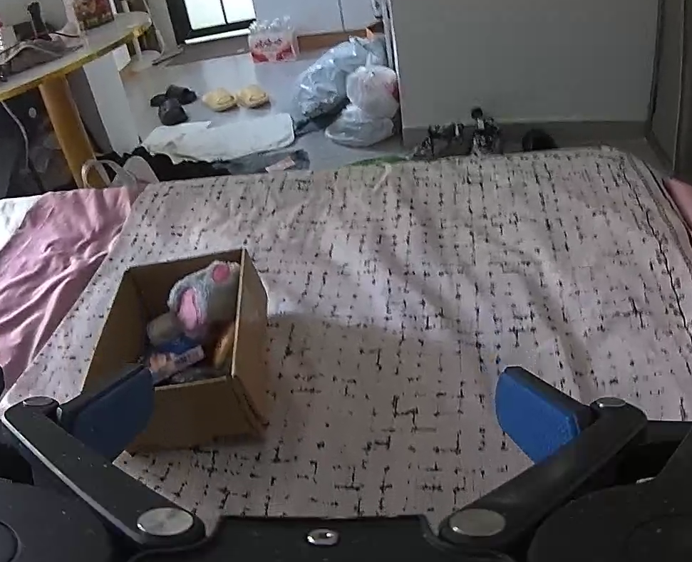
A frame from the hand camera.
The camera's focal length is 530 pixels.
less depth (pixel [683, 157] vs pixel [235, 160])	pixel [683, 157]
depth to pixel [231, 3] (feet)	10
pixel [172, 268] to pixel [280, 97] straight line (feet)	6
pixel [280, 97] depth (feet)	8
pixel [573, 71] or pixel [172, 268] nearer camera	pixel [172, 268]
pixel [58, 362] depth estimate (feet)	2
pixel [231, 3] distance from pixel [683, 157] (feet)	10
